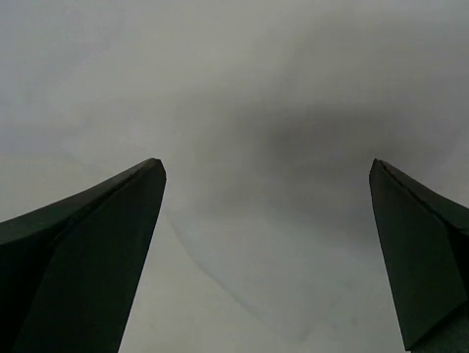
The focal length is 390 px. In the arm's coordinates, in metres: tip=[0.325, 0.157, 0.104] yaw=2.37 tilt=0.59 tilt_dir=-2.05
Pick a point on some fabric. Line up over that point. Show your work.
Fabric: at (237, 32)
Spot straight below the gripper: (301, 106)
Gap right in the picture ≈ -0.038 m
Gap up in the picture ≈ 0.044 m
Picture right, in the arm's axes = (cos(yaw), sin(yaw)) = (cos(2.37), sin(2.37)) = (-0.717, 0.697)
Picture up, in the arm's axes = (-sin(yaw), cos(yaw)) = (-0.697, -0.717)
Move = gap right · picture right + gap up · picture up = -0.038 · (-0.717, 0.697) + 0.044 · (-0.697, -0.717) = (-0.003, -0.058) m
Target = tip + move = (0.325, 0.157) + (-0.003, -0.058) = (0.322, 0.099) m
Distance to move = √((-0.003)² + (-0.058)²) = 0.058 m
Lined up already (within 0.02 m)? 0.058 ≥ 0.02, so no
